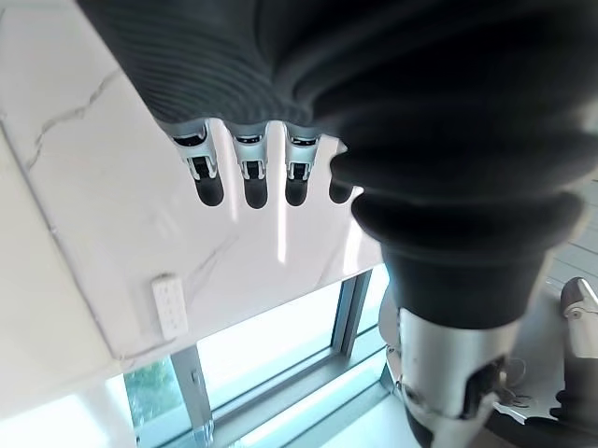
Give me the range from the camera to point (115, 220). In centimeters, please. Looking through the camera, point (115, 220) is about 62.1 cm away.
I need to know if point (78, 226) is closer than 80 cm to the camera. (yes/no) yes
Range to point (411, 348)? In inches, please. The estimated depth of point (411, 348) from the camera is 3.2 in.
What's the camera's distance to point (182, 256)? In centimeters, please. Looking through the camera, point (182, 256) is about 75.3 cm away.
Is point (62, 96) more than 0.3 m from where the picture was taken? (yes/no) yes
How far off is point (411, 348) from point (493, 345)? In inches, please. The straight-line distance between point (493, 345) and point (411, 348) is 0.8 in.
